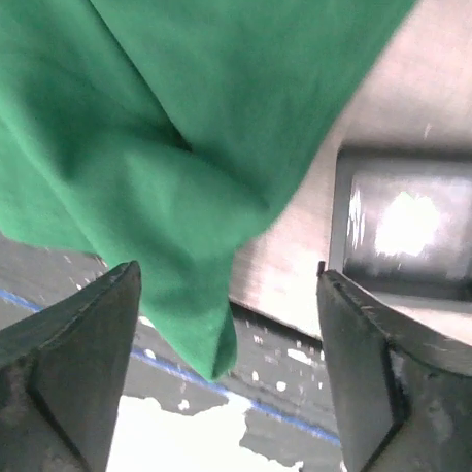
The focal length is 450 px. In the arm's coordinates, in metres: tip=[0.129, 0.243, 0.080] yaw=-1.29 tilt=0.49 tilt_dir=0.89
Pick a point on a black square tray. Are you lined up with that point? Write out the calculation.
Black square tray: at (428, 162)
Spot straight below the gripper: (267, 205)
Error right in the image ≈ 0.062 m
Error up in the image ≈ 0.028 m
Image right, in the arm's axes = (cos(yaw), sin(yaw)) = (cos(-1.29), sin(-1.29)) = (0.277, -0.961)
Image up, in the arm's axes = (-sin(yaw), cos(yaw)) = (0.961, 0.277)
Move = error right · image right + error up · image up = 0.062 · (0.277, -0.961) + 0.028 · (0.961, 0.277) = (0.044, -0.052) m
Goal = tip + move = (0.129, 0.243) + (0.044, -0.052) = (0.173, 0.191) m
Length of the move = √(0.044² + (-0.052)²) = 0.068 m
Lined up (within 0.02 m)? 0.068 ≥ 0.02, so no
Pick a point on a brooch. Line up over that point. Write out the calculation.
Brooch: at (408, 224)
Spot straight below the gripper: (267, 205)
Error right in the image ≈ 0.062 m
Error up in the image ≈ -0.006 m
Image right, in the arm's axes = (cos(yaw), sin(yaw)) = (cos(-1.29), sin(-1.29)) = (0.277, -0.961)
Image up, in the arm's axes = (-sin(yaw), cos(yaw)) = (0.961, 0.277)
Move = error right · image right + error up · image up = 0.062 · (0.277, -0.961) + (-0.006) · (0.961, 0.277) = (0.011, -0.061) m
Goal = tip + move = (0.129, 0.243) + (0.011, -0.061) = (0.140, 0.182) m
Length of the move = √(0.011² + (-0.061)²) = 0.062 m
Lined up to begin with (within 0.02 m)? 0.062 ≥ 0.02, so no
